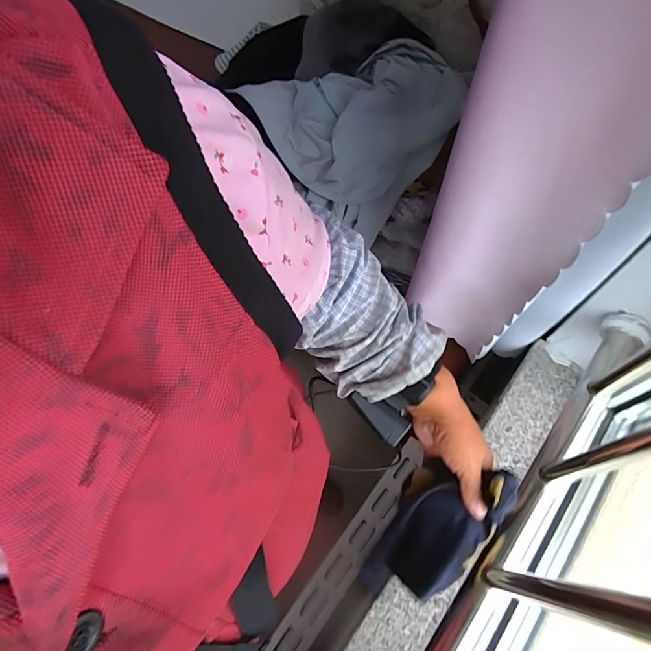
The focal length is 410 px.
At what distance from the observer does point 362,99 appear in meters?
0.747

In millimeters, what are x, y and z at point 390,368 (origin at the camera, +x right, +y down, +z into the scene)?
(61, 41, 389)

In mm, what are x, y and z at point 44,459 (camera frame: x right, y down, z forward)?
(-110, 52, 159)

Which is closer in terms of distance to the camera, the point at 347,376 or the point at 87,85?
the point at 87,85

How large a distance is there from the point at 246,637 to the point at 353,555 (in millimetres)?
430

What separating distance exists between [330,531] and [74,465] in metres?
1.065

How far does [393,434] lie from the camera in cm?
41.7

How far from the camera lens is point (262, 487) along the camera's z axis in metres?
0.249

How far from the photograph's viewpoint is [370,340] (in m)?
0.372

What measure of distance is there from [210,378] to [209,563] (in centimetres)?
12.2

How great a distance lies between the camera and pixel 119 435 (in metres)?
0.174

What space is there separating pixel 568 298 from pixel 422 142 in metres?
0.374

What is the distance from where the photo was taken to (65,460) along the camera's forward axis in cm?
16.5

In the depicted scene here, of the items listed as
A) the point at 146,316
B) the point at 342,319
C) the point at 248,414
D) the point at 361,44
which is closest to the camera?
the point at 146,316

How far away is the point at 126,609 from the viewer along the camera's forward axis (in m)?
0.218

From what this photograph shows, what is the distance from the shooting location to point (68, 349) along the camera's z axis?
0.155m

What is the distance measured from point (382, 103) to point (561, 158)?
0.430 meters

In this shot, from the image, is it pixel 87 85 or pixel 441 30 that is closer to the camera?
pixel 87 85

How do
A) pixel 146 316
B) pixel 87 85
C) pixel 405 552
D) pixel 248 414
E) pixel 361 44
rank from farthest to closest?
1. pixel 361 44
2. pixel 405 552
3. pixel 248 414
4. pixel 146 316
5. pixel 87 85

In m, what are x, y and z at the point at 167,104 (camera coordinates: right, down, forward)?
(-0.062, -0.087, 0.161)

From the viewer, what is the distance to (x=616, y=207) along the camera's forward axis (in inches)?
14.36

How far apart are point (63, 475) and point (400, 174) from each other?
27.35 inches

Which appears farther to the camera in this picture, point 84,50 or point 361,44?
point 361,44
